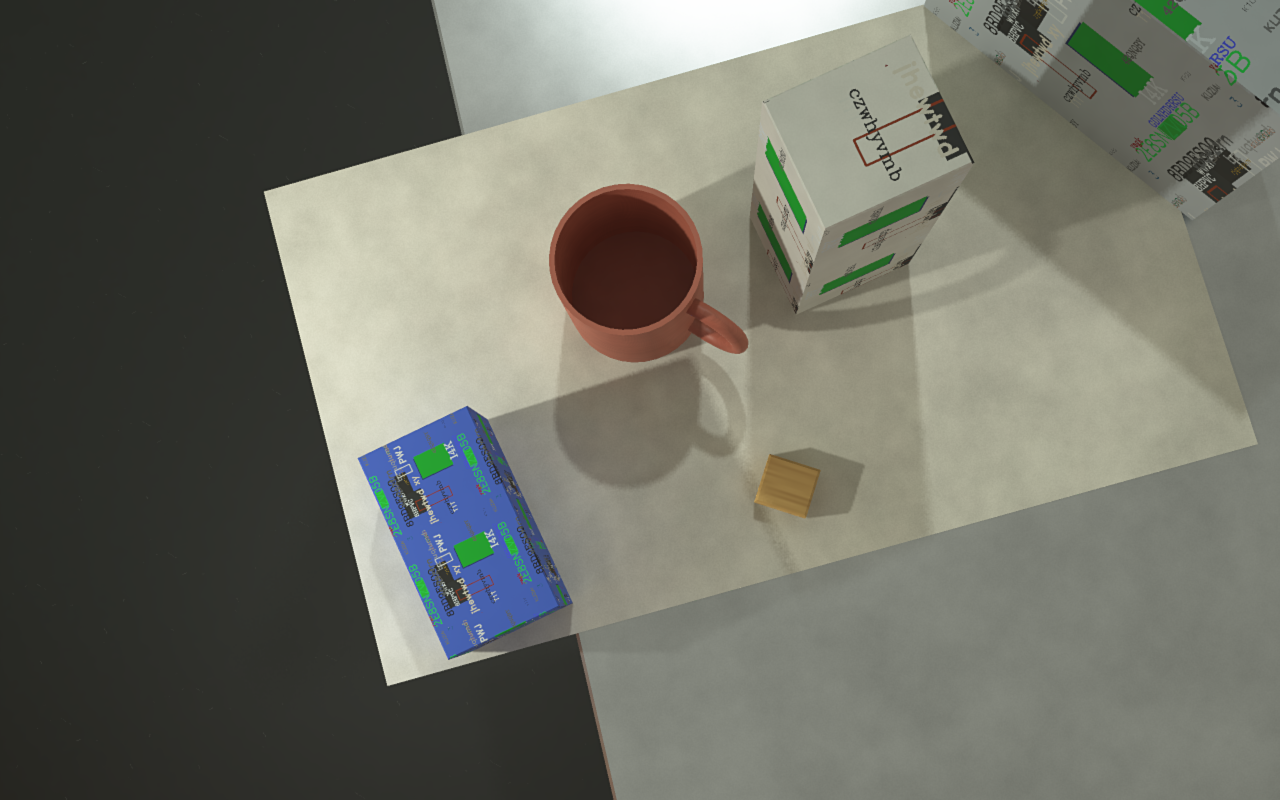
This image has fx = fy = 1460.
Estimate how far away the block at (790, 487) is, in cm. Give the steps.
Physical size ≈ 3.1 cm
Endpoints: (761, 478), (812, 494)
Size in the image = sqrt((812 - 761)^2 + (494 - 478)^2) = 53 px
Depth = focal length * physical size / size in the image = 1460 * 3.1 / 53 = 85.4 cm
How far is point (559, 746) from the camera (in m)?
1.785
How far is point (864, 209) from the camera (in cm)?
66.4
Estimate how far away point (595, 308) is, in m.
0.889
